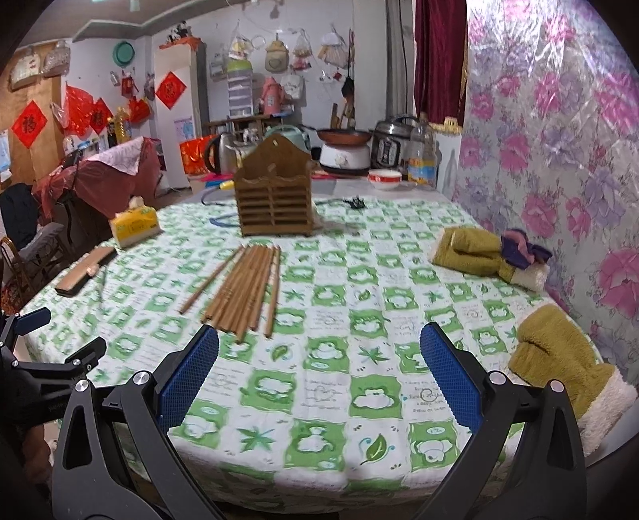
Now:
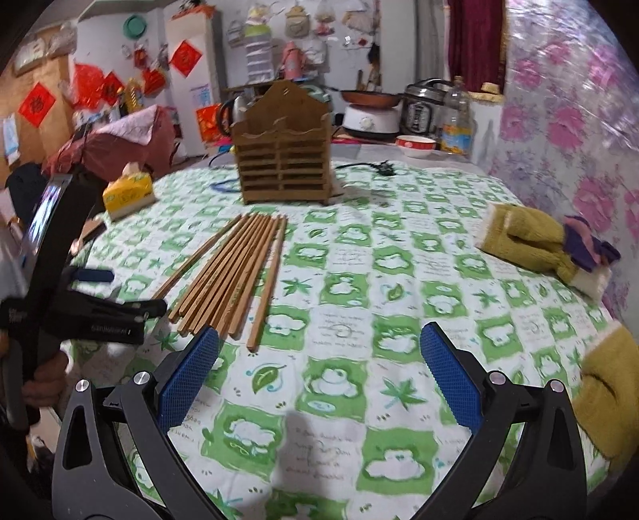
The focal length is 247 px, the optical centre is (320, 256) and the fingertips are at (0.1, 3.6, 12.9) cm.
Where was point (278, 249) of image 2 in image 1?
[277, 271]
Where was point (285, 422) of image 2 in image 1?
[297, 376]
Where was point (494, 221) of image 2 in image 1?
[442, 241]
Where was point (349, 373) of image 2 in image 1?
[336, 344]
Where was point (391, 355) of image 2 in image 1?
[363, 333]
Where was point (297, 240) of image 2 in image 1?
[290, 263]
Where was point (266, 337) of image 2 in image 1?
[276, 328]
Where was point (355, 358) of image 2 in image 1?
[339, 335]
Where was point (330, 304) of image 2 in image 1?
[319, 305]
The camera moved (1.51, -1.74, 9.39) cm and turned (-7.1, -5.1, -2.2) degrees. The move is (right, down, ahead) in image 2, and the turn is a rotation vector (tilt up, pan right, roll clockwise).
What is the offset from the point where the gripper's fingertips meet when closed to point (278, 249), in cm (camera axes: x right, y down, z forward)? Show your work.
Same point in image 1: (277, 271)
Lens distortion: small
With the camera's turn undone = (277, 271) rotated by (7.1, 5.1, 2.2) degrees = (299, 239)
Shift in x = 299 - 278 = 21 px
Pixels from centre = 299 - 320 = -21 px
Depth = (focal length × move right - pixels from centre × move ahead) / shift = (247 × 1.51 - (-21) × 9.39) / 21 = (372.97 - (-197.19)) / 21 = 570.16 / 21 = 27.2 cm
Right of the camera = (x - centre x) × depth / focal length = (278 - 320) × 27.2 / 247 = -4.6 cm
Down from the camera = (y - centre y) × depth / focal length = (249 - 256) × 27.2 / 247 = -0.8 cm
From the fingertips = (right, down, depth) - fingertips = (-4.6, -0.8, 27.2) - (0.1, 3.6, 12.9) = (-4.7, -4.4, 14.3) cm
Would the fingertips close on that exact spot? no
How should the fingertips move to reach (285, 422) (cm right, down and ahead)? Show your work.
Same point in image 1: (297, 376)
Lens distortion: too large to triangulate
Estimated depth ≈ 12.3 cm
Right of the camera ≈ -2.1 cm
Down from the camera ≈ 10.0 cm
From the fingertips = (right, down, depth) - fingertips = (-2.1, 10.0, 12.3) - (0.1, 3.6, 12.9) = (-2.2, 6.4, -0.6) cm
Would the fingertips close on that exact spot? no
